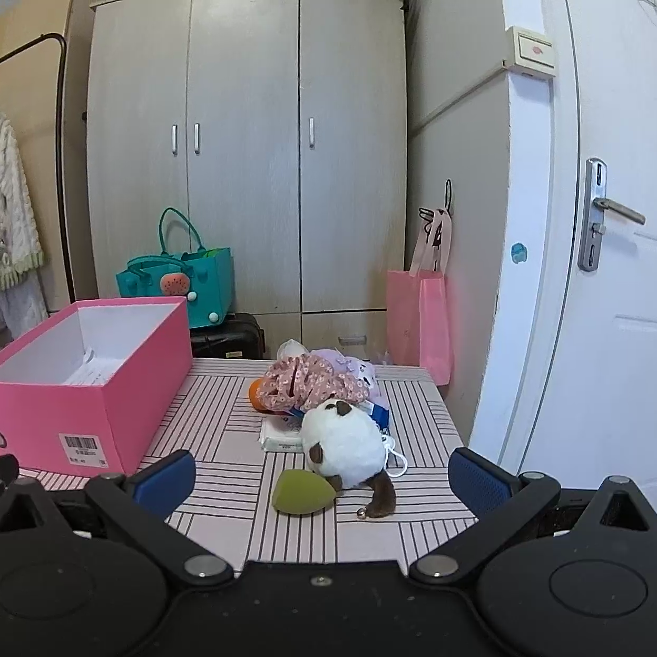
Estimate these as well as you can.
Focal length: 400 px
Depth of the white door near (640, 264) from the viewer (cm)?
The white door near (640, 264) appears at a camera distance of 60.5 cm.
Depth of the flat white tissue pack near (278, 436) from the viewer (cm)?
The flat white tissue pack near (278, 436) appears at a camera distance of 40.8 cm.
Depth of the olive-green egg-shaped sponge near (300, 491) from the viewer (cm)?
The olive-green egg-shaped sponge near (300, 491) appears at a camera distance of 32.7 cm.
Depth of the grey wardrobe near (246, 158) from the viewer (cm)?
The grey wardrobe near (246, 158) appears at a camera distance of 108.7 cm.
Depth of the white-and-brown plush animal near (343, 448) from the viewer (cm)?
The white-and-brown plush animal near (343, 448) appears at a camera distance of 33.6 cm.
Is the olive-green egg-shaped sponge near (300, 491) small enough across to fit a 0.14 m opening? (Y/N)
Y
